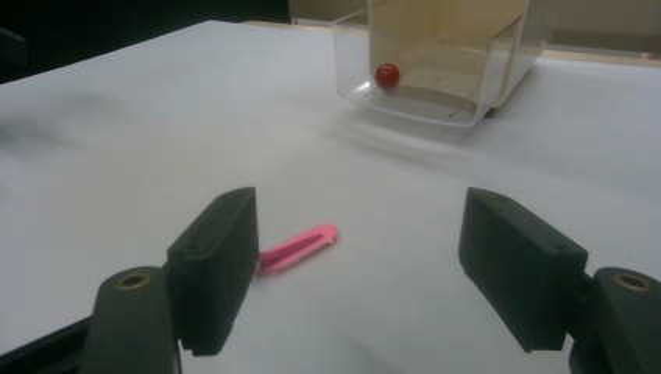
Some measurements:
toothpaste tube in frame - no
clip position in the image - (301, 246)
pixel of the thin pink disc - no thin pink disc in view
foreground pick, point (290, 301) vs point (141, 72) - point (290, 301)
